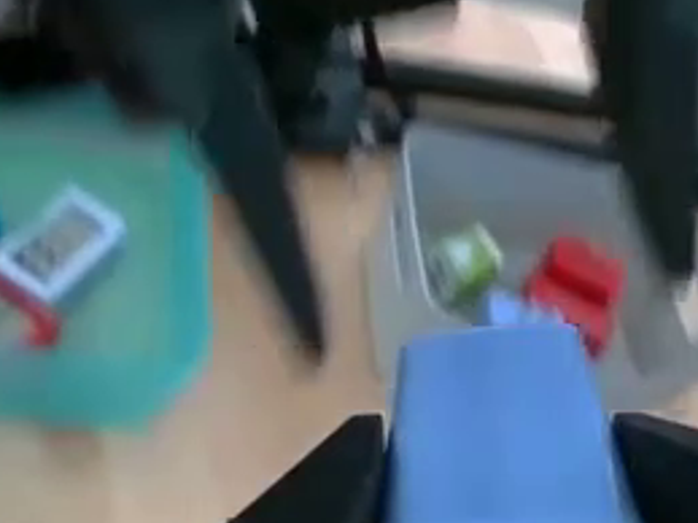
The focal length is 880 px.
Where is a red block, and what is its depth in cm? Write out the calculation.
Location: (545, 297)
Edges: (536, 276), (609, 340)
Apparent size = sqrt((609 - 536)**2 + (340 - 276)**2) = 97 px
True size ~ 5.6 cm
Distance from the camera = focal length * true size / apparent size = 880 * 5.6 / 97 = 50.8 cm
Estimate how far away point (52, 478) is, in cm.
37.3
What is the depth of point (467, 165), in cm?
51.2
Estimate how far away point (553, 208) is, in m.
0.554
